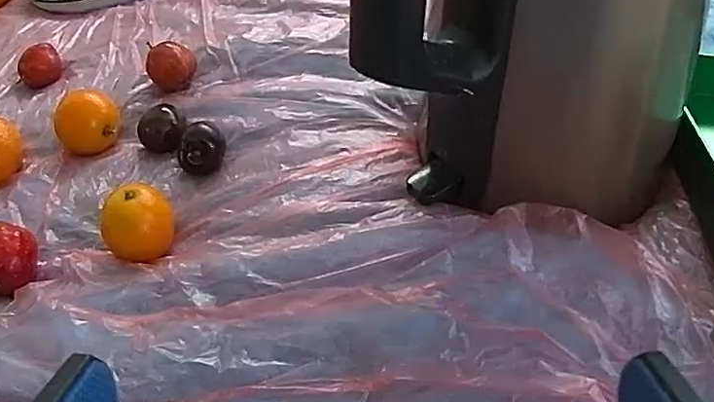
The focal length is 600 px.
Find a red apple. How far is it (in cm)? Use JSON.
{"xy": [3, 252], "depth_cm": 24.6}
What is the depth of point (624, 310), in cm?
22.5
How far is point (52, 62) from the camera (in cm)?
38.6
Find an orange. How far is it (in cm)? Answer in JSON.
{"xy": [138, 217], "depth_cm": 26.4}
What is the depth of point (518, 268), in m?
0.24
